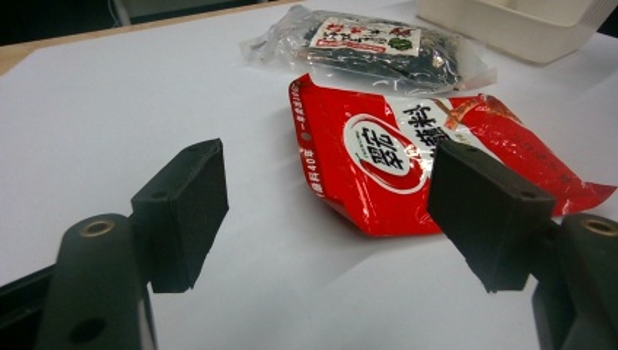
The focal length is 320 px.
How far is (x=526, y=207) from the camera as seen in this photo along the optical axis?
74 mm

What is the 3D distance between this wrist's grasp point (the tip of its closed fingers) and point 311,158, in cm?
10.4

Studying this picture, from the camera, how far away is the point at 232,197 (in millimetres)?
216

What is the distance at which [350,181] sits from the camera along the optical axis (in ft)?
0.688

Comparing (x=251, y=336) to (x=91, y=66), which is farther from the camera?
(x=91, y=66)

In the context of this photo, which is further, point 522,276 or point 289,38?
point 289,38

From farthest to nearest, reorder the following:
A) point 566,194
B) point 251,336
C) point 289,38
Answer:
point 289,38, point 566,194, point 251,336

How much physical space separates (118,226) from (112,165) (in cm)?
18.8

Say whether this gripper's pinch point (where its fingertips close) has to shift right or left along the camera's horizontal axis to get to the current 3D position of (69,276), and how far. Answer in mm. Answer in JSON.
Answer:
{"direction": "left", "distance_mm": 49}

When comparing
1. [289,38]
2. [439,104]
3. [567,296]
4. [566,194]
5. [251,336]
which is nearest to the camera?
[567,296]

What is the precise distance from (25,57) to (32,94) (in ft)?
0.278

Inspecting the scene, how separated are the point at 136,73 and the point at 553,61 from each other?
0.513 m

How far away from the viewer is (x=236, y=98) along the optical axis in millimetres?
305

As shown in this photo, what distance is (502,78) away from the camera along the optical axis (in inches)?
14.72

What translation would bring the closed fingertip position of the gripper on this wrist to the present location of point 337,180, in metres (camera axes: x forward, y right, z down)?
(0.097, 0.014, 0.008)

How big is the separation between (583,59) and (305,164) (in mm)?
464

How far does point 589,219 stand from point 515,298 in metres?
0.133

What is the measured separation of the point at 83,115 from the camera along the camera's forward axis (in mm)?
270

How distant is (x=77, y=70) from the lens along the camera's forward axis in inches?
12.72

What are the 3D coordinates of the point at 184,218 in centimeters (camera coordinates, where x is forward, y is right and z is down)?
(7.7, -3.0, 1.0)

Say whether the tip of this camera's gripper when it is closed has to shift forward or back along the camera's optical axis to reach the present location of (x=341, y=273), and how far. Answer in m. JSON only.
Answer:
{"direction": "forward", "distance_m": 0.074}

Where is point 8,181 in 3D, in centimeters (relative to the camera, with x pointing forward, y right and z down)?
(21.3, -20.4, 0.4)

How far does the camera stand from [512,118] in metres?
0.277

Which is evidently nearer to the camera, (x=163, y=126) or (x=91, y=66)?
(x=163, y=126)

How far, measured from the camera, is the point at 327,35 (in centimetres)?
37.5

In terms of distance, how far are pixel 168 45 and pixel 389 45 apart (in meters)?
0.260

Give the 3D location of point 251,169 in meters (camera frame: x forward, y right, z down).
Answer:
(0.236, -0.043, -0.004)
